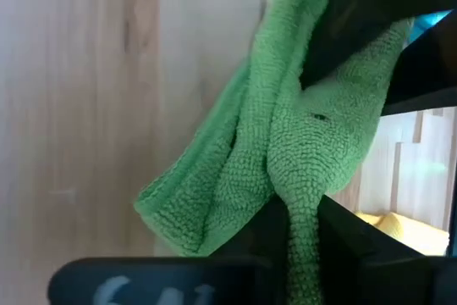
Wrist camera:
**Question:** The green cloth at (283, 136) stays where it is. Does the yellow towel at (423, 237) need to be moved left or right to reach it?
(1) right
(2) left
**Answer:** 2

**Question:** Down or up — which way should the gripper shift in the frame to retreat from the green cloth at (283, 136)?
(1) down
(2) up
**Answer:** 1

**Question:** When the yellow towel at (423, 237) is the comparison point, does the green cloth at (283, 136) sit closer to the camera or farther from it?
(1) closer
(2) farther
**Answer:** 1

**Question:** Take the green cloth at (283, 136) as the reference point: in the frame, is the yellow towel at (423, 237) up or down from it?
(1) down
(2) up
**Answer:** 1

